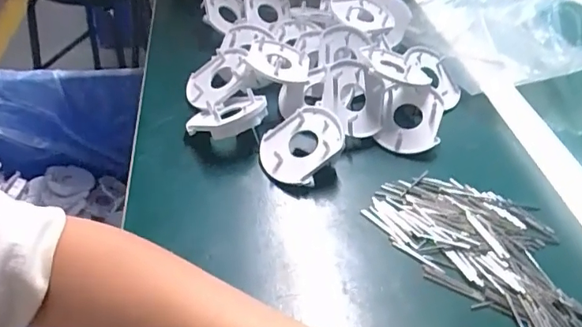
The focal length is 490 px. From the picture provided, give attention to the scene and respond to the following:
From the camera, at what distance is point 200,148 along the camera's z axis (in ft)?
1.375

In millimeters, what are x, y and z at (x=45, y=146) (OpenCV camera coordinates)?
(-382, -27, 771)

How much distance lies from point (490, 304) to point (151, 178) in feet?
0.862

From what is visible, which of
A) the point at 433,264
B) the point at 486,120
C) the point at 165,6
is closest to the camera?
the point at 433,264

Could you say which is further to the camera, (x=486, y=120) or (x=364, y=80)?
(x=486, y=120)

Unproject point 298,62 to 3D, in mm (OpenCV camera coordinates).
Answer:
(8, -96, 463)

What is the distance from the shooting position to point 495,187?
415 millimetres

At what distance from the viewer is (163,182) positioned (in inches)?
15.34

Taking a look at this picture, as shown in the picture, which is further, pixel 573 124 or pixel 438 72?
pixel 573 124

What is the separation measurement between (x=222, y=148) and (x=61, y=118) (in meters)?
0.468

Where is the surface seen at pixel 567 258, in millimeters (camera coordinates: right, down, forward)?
(211, 73, 374)

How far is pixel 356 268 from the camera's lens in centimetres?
33.8

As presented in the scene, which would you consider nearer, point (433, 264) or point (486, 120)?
point (433, 264)

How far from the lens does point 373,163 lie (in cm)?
42.0

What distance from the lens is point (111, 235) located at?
0.871 ft

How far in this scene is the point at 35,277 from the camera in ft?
0.798

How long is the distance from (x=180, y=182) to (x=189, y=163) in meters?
0.022

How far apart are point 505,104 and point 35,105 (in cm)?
65.8

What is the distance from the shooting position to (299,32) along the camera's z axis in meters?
0.508

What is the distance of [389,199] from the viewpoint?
38.8cm

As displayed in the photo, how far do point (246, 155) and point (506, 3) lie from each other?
382 mm

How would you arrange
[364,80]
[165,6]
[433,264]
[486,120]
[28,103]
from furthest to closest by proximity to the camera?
1. [28,103]
2. [165,6]
3. [486,120]
4. [364,80]
5. [433,264]

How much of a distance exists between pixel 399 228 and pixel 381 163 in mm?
74
